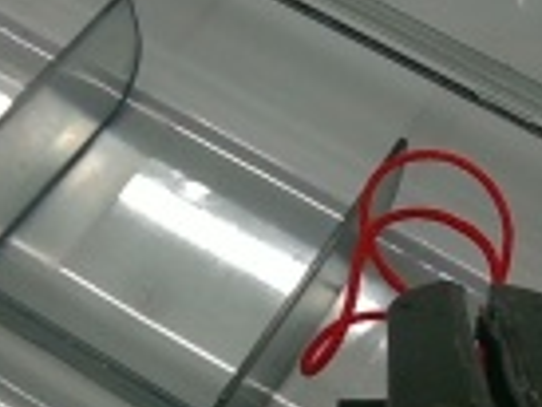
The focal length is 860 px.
Operator: Let me know the depth of the divider at (294, 325).
Robot: It's roughly 0.155 metres from the lens.
Operator: Please compute the straight-line distance between the divider at (294, 325) and point (504, 373).
Robot: It's about 0.074 metres.
Operator: depth from camera for point (504, 373)
Robot: Somewhere near 0.084 metres.
